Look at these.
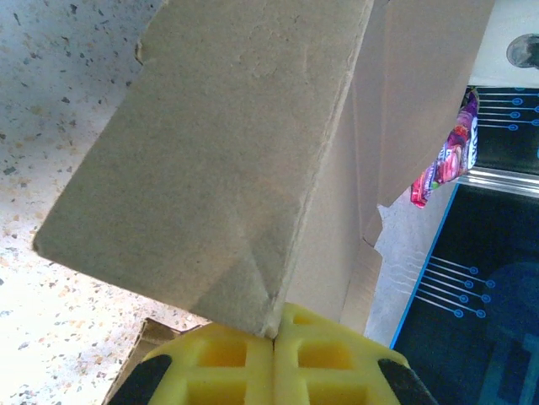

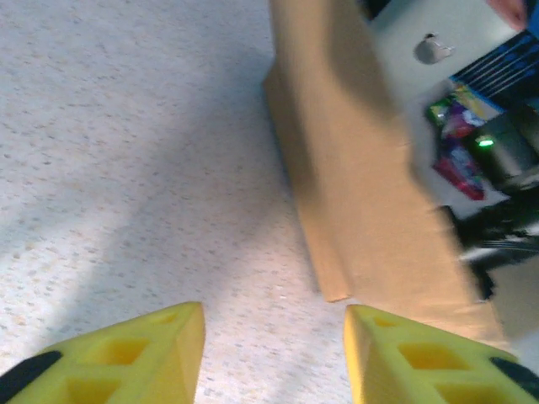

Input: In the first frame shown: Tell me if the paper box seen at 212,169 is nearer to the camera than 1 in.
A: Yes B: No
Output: B
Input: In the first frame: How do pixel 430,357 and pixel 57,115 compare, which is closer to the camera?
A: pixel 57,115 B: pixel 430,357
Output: A
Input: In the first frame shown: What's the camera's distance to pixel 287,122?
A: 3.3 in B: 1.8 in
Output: A
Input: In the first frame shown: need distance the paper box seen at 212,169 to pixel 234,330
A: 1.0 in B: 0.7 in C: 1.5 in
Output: C
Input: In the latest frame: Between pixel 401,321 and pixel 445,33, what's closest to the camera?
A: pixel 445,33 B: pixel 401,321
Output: B
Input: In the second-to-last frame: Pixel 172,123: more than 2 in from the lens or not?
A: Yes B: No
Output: A
